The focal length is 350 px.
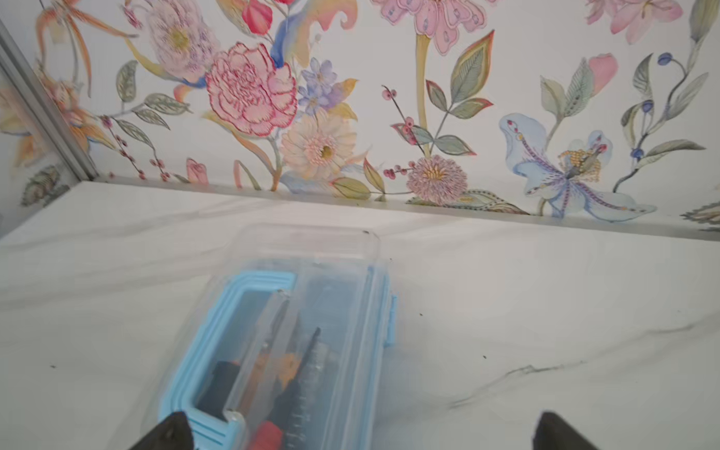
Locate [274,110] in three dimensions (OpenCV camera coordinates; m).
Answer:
(-0.134, -0.166, 0.546)

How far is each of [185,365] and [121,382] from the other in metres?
0.209

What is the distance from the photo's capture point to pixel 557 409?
30.7 cm

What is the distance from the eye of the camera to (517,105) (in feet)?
1.464

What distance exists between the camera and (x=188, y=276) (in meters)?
0.476

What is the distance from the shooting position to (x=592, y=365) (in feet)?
1.094

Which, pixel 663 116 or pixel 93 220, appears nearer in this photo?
pixel 663 116

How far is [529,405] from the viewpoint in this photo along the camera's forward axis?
0.312 metres

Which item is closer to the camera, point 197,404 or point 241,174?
point 197,404

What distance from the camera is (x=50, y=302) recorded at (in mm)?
462

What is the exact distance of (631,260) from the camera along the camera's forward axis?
425 millimetres

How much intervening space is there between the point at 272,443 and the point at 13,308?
1.533 feet

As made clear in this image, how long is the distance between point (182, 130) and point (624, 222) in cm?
72.0

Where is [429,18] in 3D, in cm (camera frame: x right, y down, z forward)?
(8.1, -22.7, 41.7)

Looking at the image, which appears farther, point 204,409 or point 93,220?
point 93,220

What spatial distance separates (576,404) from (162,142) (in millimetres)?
724

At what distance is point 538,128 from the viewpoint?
17.92 inches
